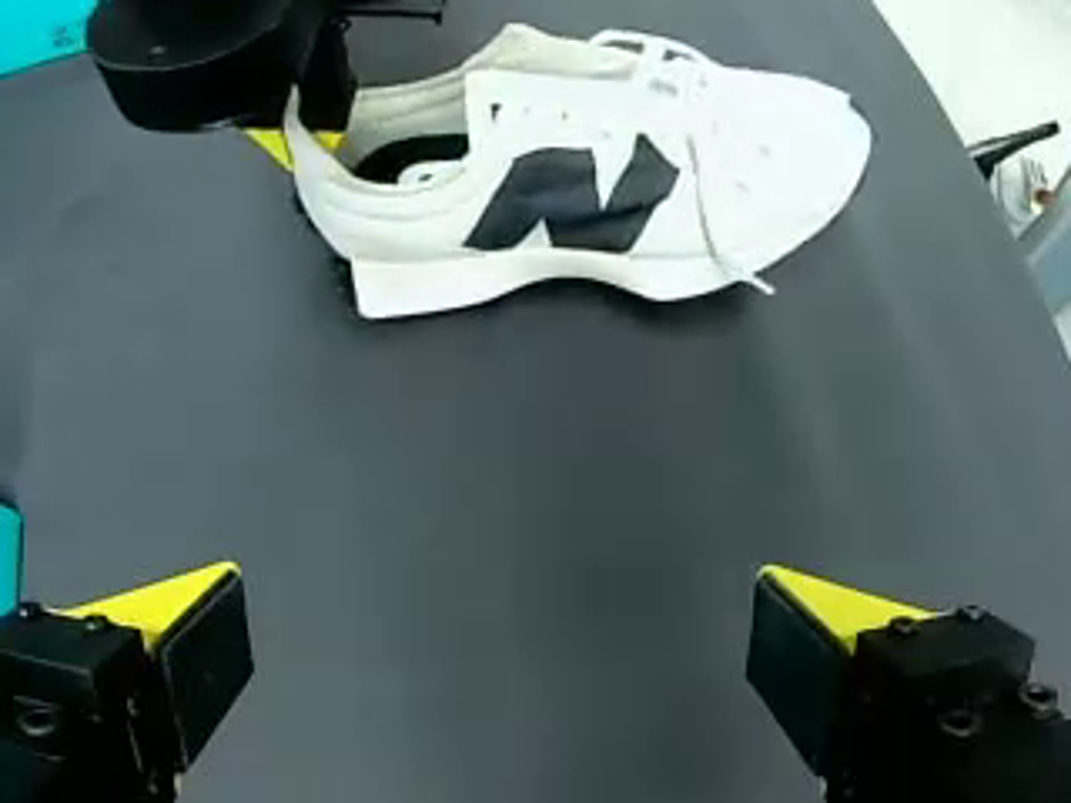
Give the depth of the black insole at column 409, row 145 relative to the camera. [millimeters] About 363 millimeters.
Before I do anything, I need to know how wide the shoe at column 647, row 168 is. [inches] About 4.7 inches.
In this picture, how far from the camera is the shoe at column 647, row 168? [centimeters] About 31.0 centimeters.
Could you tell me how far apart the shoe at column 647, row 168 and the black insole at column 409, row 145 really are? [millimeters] About 128 millimeters.
